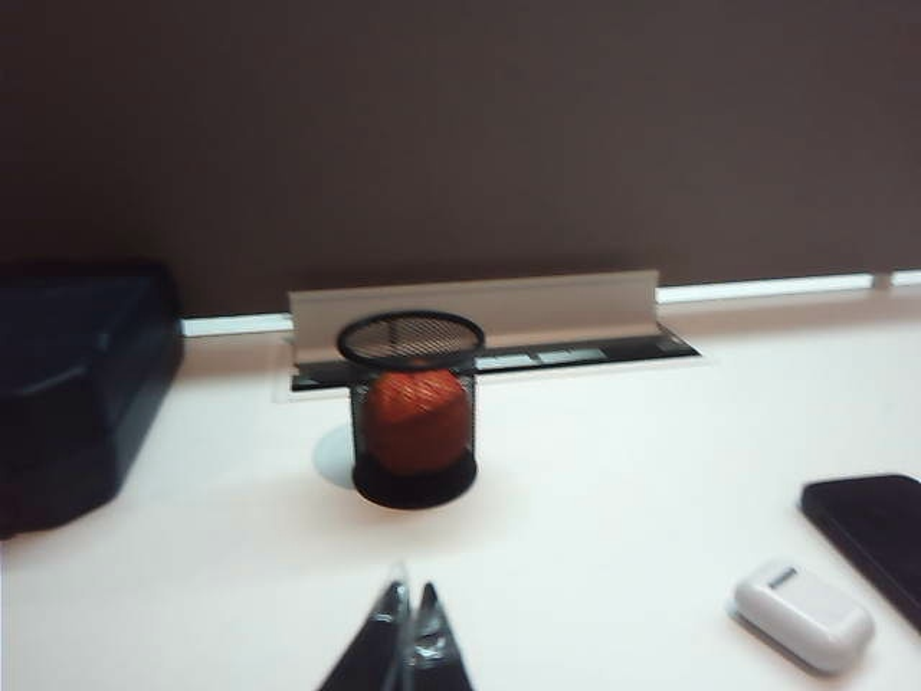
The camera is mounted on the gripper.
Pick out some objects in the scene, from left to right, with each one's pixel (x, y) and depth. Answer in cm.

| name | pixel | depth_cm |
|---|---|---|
| black case | [89, 356] | 38.9 |
| black mesh pen holder | [413, 403] | 38.1 |
| red ball | [415, 423] | 38.3 |
| white earbud case | [806, 615] | 29.5 |
| black smartphone | [875, 521] | 37.0 |

